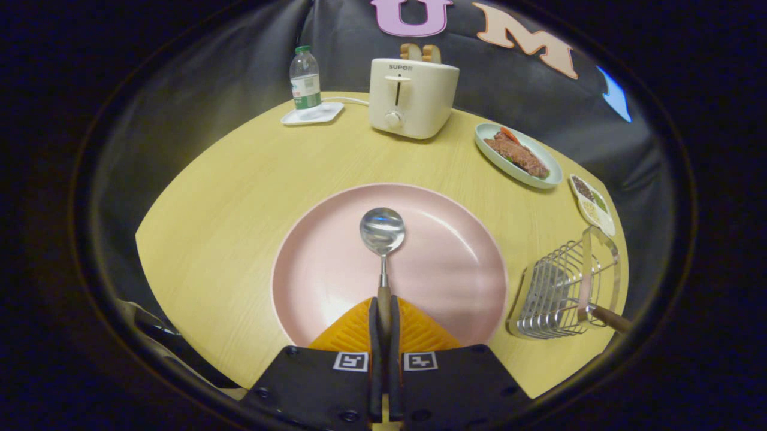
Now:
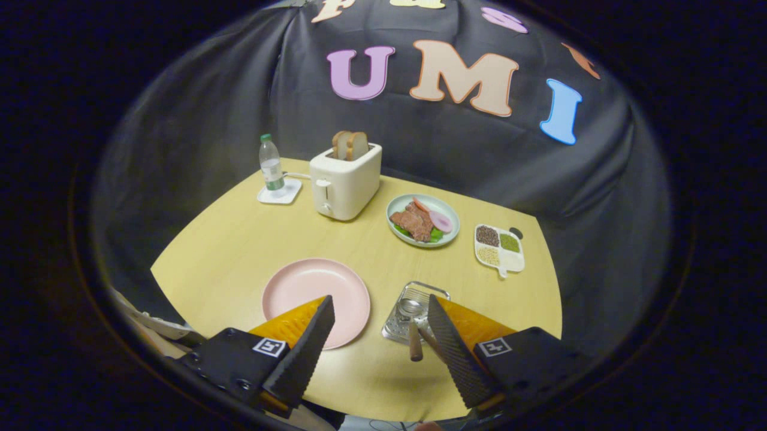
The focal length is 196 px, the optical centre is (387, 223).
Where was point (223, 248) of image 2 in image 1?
[222, 184]
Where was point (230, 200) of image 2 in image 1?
[245, 133]
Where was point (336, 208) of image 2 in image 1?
[410, 118]
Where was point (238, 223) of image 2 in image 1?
[250, 152]
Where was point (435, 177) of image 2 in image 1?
[506, 120]
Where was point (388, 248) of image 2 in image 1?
[491, 181]
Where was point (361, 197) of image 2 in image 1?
[442, 112]
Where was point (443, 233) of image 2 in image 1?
[547, 173]
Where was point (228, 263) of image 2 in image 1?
[223, 204]
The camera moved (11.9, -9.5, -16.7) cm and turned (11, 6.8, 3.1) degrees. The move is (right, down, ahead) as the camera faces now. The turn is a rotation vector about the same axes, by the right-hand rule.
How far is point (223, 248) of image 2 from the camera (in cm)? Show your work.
In image 1: (222, 184)
Lens distortion: too large to triangulate
Depth ≈ 39.0 cm
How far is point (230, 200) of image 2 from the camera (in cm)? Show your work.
In image 1: (245, 133)
Lens distortion: too large to triangulate
Depth ≈ 53.6 cm
